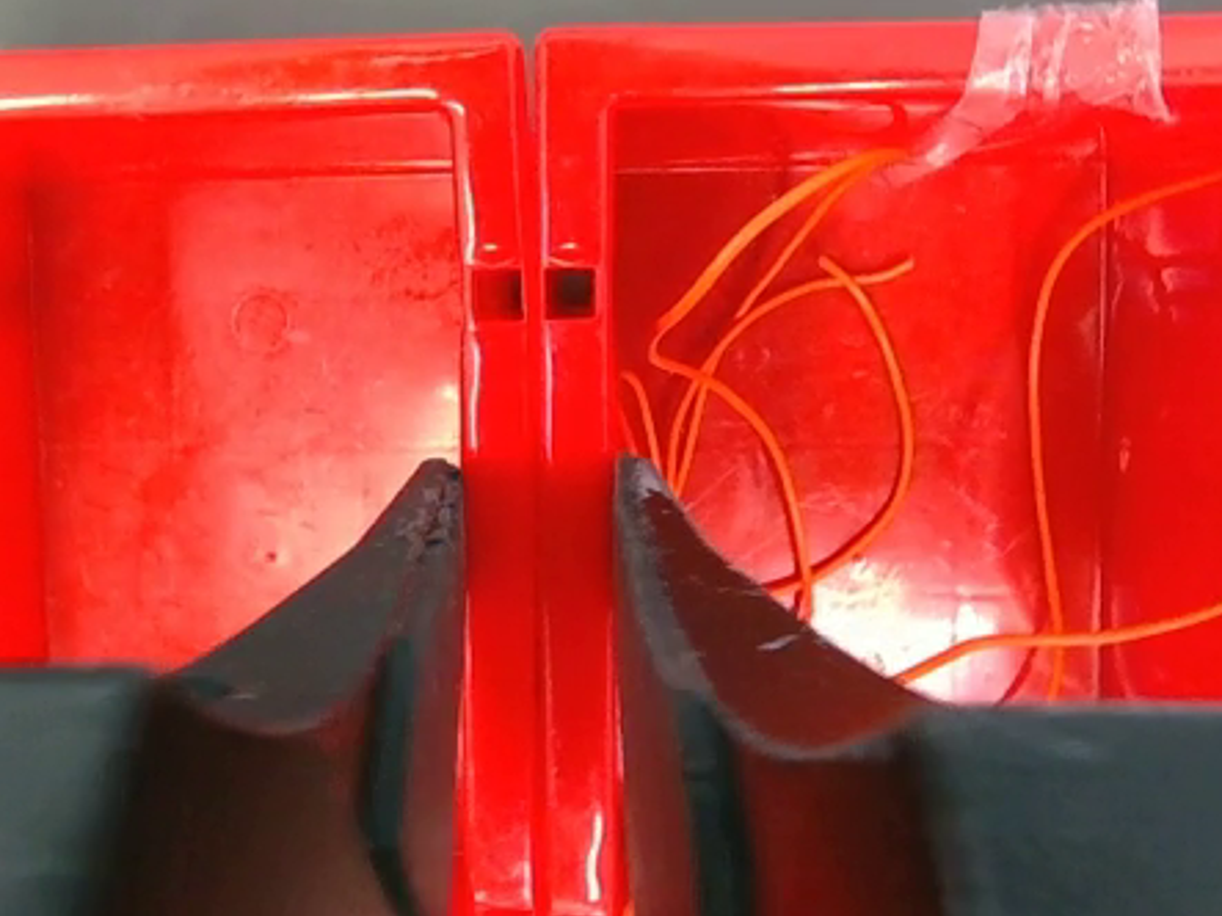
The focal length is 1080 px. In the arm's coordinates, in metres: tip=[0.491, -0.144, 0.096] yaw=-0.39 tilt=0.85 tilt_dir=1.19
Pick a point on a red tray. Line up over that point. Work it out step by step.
Red tray: at (73, 346)
Going straight down, the gripper lands at: (539, 488)
Offset right in the picture ≈ -0.102 m
Offset up in the picture ≈ 0.019 m
Picture right, in the arm's axes = (cos(yaw), sin(yaw)) = (cos(-0.39), sin(-0.39)) = (0.925, -0.380)
Picture up, in the arm's axes = (-sin(yaw), cos(yaw)) = (0.380, 0.925)
Move = offset right × picture right + offset up × picture up = -0.102 × (0.925, -0.380) + 0.019 × (0.380, 0.925) = (-0.087, 0.056) m
Target = tip + move = (0.491, -0.144) + (-0.087, 0.056) = (0.404, -0.088) m
Length of the move = √((-0.087)² + 0.056²) = 0.103 m
Lined up before moving (within 0.02 m)? 0.103 ≥ 0.02, so no
